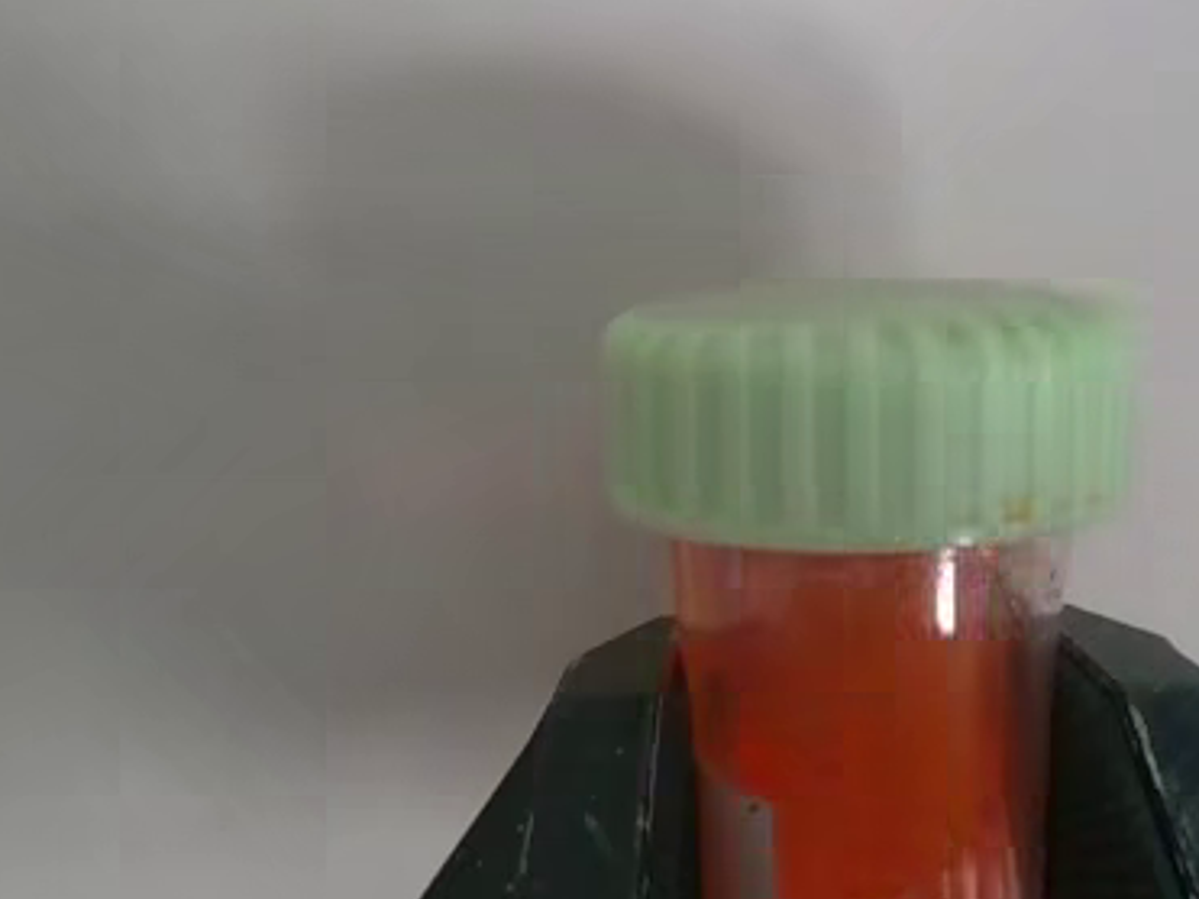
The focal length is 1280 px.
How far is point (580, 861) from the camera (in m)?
0.068
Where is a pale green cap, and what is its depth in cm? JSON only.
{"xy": [809, 415], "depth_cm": 7.1}
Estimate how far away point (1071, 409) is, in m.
0.075
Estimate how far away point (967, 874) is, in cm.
8.0
